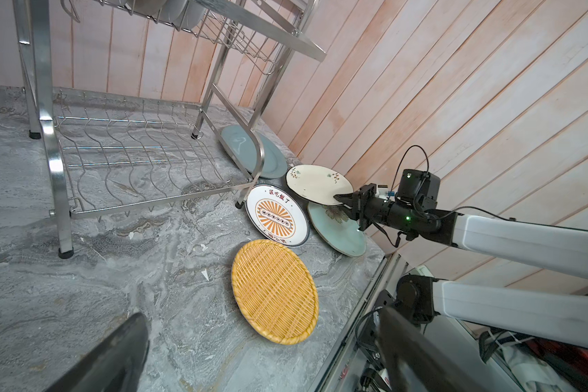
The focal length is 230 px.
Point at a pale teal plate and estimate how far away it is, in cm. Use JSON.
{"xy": [337, 229], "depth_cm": 66.6}
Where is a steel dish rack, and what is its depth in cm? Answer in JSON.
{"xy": [110, 142], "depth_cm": 47.6}
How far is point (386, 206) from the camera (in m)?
0.537
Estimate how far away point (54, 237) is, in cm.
32.1
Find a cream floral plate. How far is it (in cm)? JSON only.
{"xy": [316, 182], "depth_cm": 74.0}
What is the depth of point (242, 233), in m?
0.493
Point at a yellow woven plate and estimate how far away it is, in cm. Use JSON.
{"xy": [272, 281], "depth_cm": 43.9}
